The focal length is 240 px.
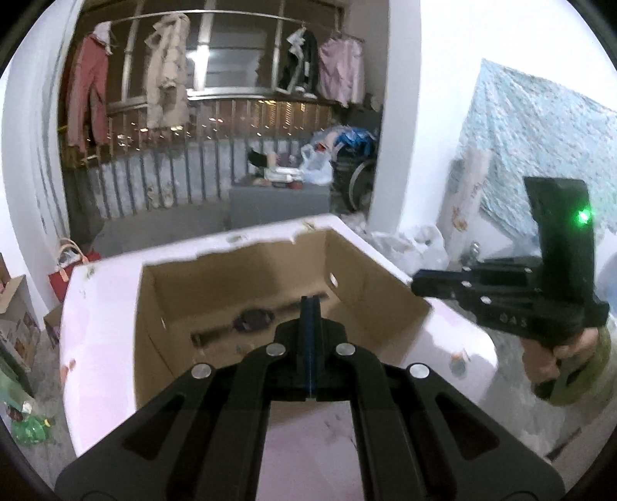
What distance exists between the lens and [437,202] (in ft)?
4.907

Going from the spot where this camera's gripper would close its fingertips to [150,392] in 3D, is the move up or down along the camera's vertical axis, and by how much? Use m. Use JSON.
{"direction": "down", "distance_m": 0.090}

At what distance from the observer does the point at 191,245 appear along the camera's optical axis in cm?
51.3

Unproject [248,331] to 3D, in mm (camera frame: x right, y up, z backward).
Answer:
(-89, -120, -314)

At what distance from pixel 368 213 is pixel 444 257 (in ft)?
2.013

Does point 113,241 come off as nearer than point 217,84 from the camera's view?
Yes

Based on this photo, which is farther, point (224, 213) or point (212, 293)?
point (224, 213)

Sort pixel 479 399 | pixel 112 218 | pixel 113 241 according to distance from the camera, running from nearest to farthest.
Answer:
1. pixel 479 399
2. pixel 113 241
3. pixel 112 218

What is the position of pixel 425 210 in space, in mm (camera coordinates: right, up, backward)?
(759, 243, -1458)

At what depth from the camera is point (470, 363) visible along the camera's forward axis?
0.272m

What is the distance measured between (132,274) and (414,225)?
4.974 feet

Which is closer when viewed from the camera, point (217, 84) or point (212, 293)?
point (212, 293)

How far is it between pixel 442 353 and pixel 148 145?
2352 mm

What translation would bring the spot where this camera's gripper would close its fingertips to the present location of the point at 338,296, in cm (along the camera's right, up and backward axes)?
(4.6, -5.1, -27.1)

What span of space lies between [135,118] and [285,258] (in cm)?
210.6

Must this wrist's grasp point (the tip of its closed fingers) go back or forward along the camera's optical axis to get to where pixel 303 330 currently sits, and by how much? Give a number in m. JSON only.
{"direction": "back", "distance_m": 0.040}

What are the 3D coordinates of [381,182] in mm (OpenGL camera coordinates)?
(447, 414, -1448)

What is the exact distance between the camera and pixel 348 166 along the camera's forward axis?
170.7 centimetres

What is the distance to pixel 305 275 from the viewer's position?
1.328 feet

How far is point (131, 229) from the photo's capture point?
1528mm

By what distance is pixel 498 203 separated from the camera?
47.67 inches

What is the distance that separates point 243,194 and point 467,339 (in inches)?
46.07

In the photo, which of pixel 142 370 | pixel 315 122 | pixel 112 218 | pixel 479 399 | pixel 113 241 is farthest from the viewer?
pixel 315 122

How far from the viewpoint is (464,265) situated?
141.7cm

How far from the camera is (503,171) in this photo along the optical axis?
1.118 m

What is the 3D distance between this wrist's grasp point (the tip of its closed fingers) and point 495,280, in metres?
0.154

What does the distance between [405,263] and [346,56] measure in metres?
1.793
